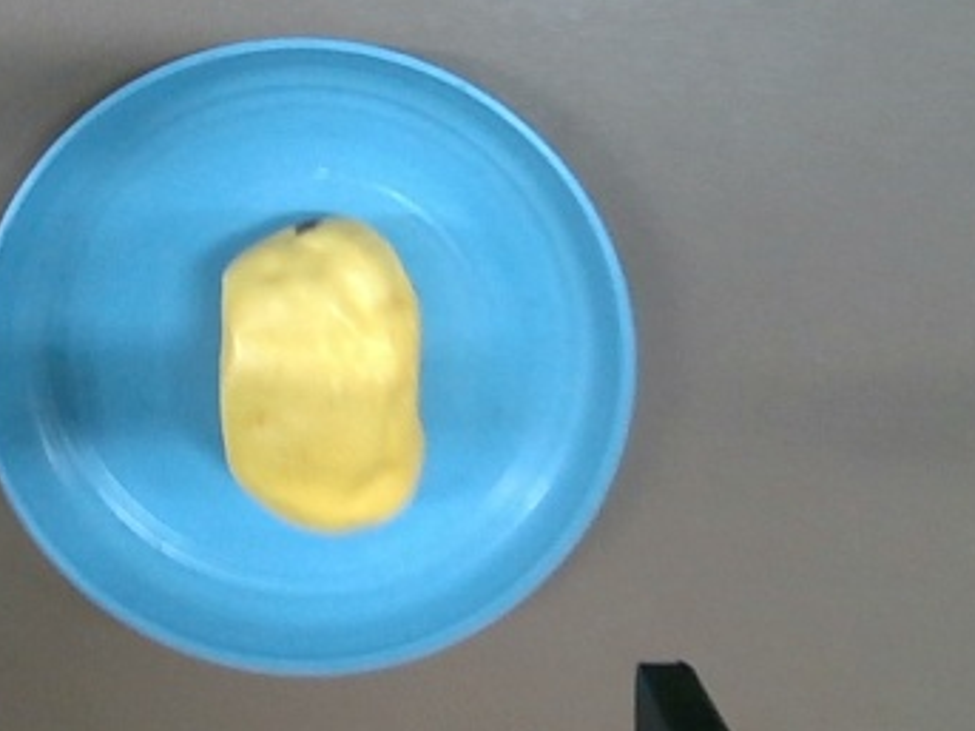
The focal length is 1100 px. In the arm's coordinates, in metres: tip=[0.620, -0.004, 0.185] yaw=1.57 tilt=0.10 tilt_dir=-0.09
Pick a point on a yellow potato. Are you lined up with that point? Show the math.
Yellow potato: pixel (316, 302)
Going straight down, the gripper lands at: (343, 401)
Gap right in the image: about -0.007 m
Gap up in the image: about 0.026 m
Image right, in the arm's axes = (cos(yaw), sin(yaw)) = (cos(1.57), sin(1.57)) = (0.001, 1.000)
Image up, in the arm's axes = (-sin(yaw), cos(yaw)) = (-1.000, 0.001)
Move = gap right * image right + gap up * image up = -0.007 * (0.001, 1.000) + 0.026 * (-1.000, 0.001) = (-0.026, -0.007) m
New position = tip + move = (0.620, -0.004) + (-0.026, -0.007) = (0.594, -0.011) m
Distance to move = sqrt((-0.026)^2 + (-0.007)^2) = 0.027 m
Lined up (within 0.02 m)? 0.027 >= 0.02, so no
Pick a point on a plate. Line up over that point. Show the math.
Plate: pixel (237, 140)
Going straight down, the gripper lands at: (343, 401)
Gap right in the image: about -0.032 m
Gap up in the image: about 0.066 m
Image right, in the arm's axes = (cos(yaw), sin(yaw)) = (cos(1.57), sin(1.57)) = (0.001, 1.000)
Image up, in the arm's axes = (-sin(yaw), cos(yaw)) = (-1.000, 0.001)
Move = gap right * image right + gap up * image up = -0.032 * (0.001, 1.000) + 0.066 * (-1.000, 0.001) = (-0.066, -0.032) m
New position = tip + move = (0.620, -0.004) + (-0.066, -0.032) = (0.554, -0.036) m
Distance to move = sqrt((-0.066)^2 + (-0.032)^2) = 0.073 m
Lined up before moving (within 0.02 m)? 0.073 >= 0.02, so no
